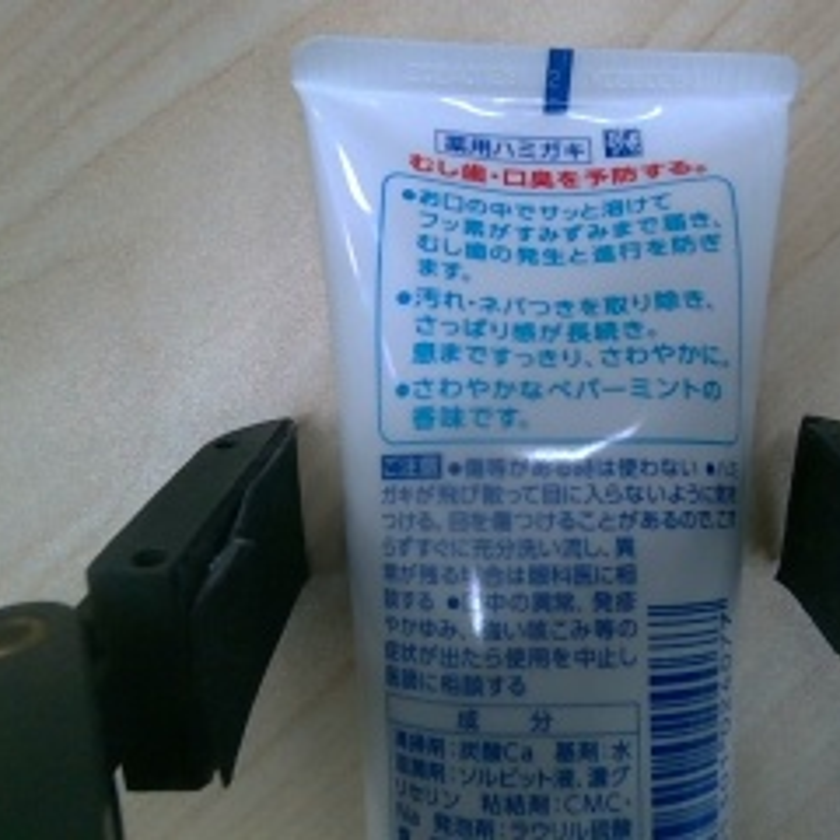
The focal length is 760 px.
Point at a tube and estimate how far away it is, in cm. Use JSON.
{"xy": [551, 180], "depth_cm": 9.3}
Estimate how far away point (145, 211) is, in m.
0.10
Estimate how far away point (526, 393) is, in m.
0.08
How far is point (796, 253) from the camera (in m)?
0.11
